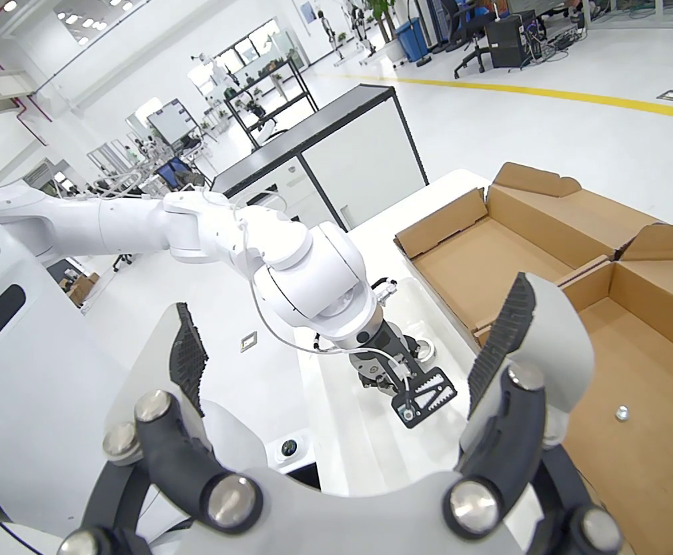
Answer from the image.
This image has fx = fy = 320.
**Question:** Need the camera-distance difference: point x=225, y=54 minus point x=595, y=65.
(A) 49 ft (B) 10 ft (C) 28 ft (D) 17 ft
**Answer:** (B) 10 ft

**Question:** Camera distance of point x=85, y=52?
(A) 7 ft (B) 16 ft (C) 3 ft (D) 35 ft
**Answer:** (B) 16 ft

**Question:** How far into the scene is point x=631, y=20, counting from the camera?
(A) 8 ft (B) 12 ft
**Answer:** (A) 8 ft

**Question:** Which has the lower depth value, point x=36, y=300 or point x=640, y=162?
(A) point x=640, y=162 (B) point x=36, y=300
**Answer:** (B) point x=36, y=300

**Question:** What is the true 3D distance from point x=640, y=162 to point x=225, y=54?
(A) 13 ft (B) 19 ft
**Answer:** (B) 19 ft

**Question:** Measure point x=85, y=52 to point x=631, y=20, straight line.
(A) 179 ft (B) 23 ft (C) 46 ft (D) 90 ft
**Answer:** (B) 23 ft

